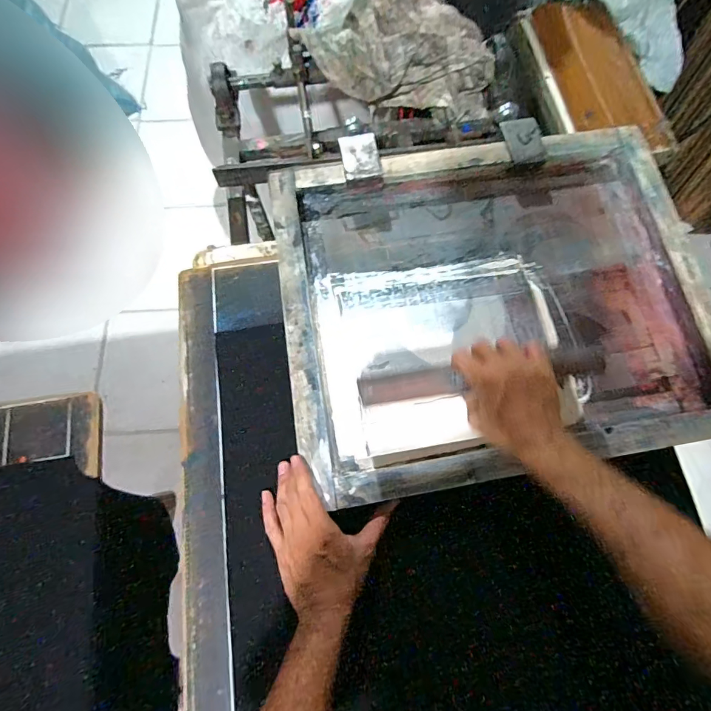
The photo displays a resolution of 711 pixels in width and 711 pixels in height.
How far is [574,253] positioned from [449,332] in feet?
0.74

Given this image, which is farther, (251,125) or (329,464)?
(251,125)

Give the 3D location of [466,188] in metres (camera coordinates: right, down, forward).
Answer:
(0.169, -0.252, 0.606)

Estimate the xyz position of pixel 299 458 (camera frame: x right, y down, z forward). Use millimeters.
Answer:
(-64, 119, 485)

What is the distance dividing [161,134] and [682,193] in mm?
1956

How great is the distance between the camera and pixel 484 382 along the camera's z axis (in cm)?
40.9

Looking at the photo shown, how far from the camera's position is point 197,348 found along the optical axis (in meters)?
0.56

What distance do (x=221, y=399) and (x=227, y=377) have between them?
0.094 ft

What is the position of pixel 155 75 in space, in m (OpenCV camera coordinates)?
(-0.814, -1.146, 1.717)

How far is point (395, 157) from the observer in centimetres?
59.7

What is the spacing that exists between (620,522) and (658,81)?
1434mm

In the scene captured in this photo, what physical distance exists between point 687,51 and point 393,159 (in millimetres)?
1183

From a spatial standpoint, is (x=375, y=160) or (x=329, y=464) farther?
(x=375, y=160)

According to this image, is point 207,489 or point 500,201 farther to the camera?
point 500,201

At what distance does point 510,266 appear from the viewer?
1.913 ft

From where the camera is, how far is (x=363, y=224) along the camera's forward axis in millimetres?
610

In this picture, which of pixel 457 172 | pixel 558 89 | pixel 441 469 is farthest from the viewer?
pixel 558 89

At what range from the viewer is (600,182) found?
60.7 cm

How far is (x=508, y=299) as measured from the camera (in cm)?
57.2

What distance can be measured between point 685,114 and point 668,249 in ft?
3.50

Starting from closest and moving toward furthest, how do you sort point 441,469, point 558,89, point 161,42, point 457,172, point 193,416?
point 441,469 → point 193,416 → point 457,172 → point 558,89 → point 161,42

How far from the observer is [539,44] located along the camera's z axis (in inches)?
35.78

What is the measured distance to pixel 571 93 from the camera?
0.89m
